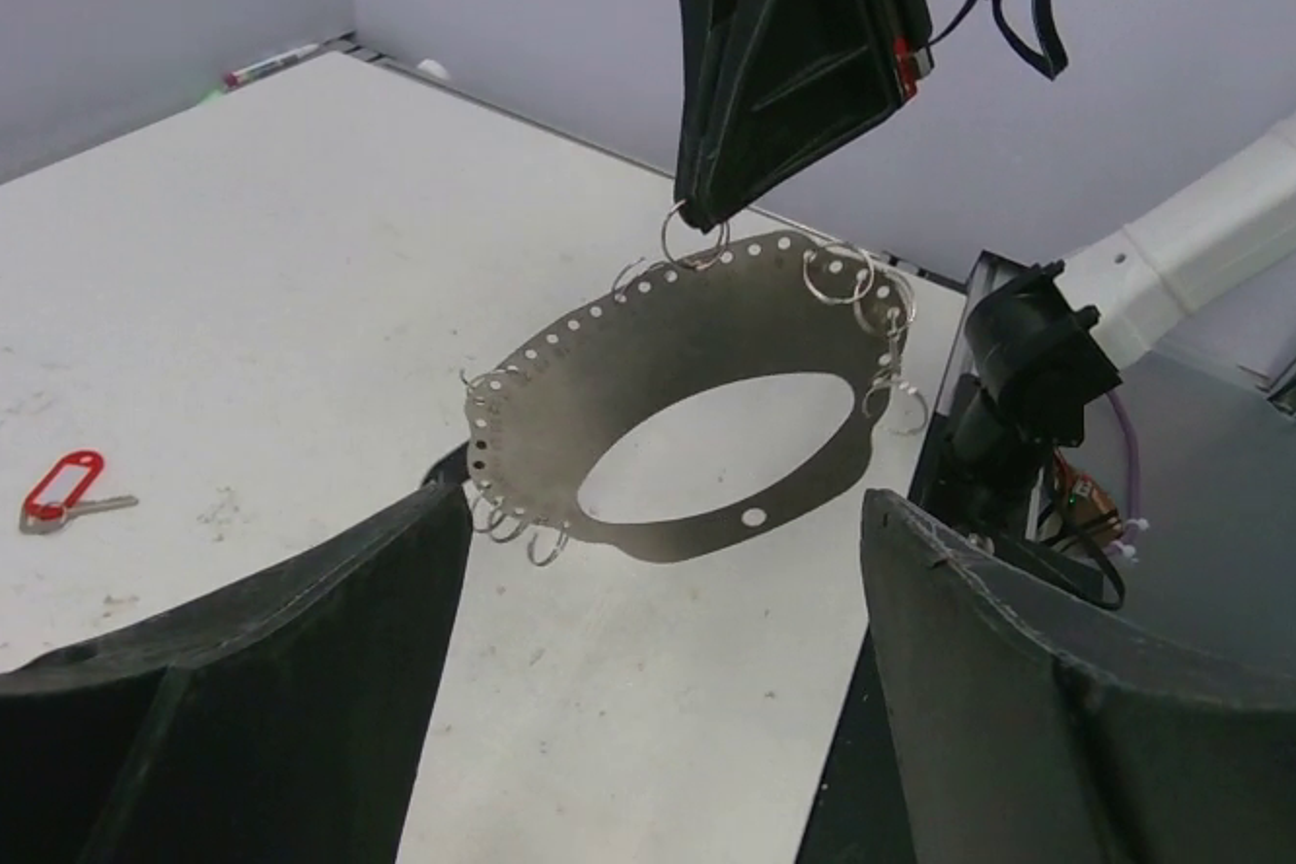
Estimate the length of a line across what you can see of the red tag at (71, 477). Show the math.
Real size ~ 4.6 cm
Edge pixels: (33, 516), (97, 453)
Size in the image = sqrt((97 - 33)**2 + (516 - 453)**2) = 90 px
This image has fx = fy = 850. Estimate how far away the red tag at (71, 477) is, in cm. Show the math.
Depth = focal length * real size / size in the image = 850 * 4.6 / 90 = 43.4 cm
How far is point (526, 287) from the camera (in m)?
0.66
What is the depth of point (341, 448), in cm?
51.3
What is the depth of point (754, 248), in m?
0.27
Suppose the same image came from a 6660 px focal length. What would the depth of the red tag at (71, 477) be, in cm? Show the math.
Depth = focal length * real size / size in the image = 6660 * 4.6 / 90 = 340.4 cm
